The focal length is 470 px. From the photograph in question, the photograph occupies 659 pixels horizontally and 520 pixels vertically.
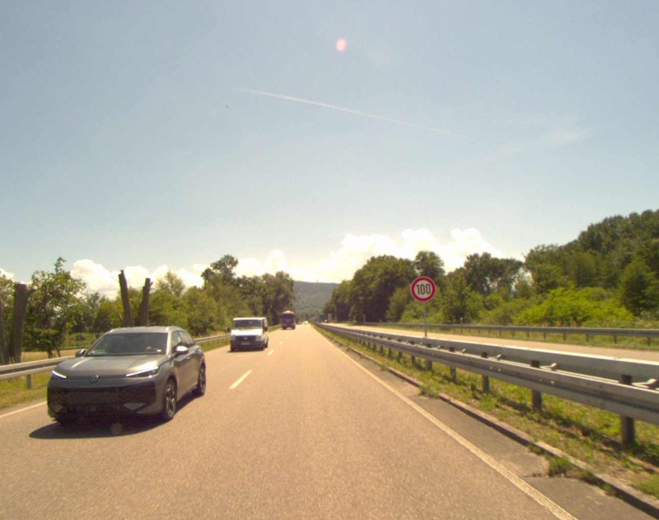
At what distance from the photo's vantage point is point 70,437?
21.7ft

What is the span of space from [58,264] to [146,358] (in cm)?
3649

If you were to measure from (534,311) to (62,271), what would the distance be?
38389 millimetres

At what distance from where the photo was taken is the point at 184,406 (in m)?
9.06

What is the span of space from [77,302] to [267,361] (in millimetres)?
29319

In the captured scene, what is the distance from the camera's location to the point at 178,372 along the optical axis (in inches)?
309

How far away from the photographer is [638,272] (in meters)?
76.4

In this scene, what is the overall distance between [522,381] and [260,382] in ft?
25.4

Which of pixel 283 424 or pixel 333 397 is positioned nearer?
pixel 283 424

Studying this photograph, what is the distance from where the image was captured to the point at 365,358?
18.8 meters

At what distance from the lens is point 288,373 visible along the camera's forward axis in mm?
15028

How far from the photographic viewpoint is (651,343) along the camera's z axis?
2089 cm

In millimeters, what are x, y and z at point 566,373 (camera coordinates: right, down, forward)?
(3033, 1492, 6097)

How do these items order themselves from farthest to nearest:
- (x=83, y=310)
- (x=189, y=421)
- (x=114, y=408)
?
(x=83, y=310)
(x=189, y=421)
(x=114, y=408)

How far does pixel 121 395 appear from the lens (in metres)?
6.40

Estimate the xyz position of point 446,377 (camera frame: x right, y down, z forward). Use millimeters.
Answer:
(2883, 2963, 11620)

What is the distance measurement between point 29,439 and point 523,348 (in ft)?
67.2

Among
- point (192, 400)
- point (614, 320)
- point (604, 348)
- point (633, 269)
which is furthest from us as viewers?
point (633, 269)

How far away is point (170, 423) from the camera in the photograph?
705 centimetres

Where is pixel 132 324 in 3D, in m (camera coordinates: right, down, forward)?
(-16.12, 5.26, 36.49)

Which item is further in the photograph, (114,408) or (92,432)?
(92,432)

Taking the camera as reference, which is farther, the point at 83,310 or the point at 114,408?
the point at 83,310

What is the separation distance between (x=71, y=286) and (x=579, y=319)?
38979mm
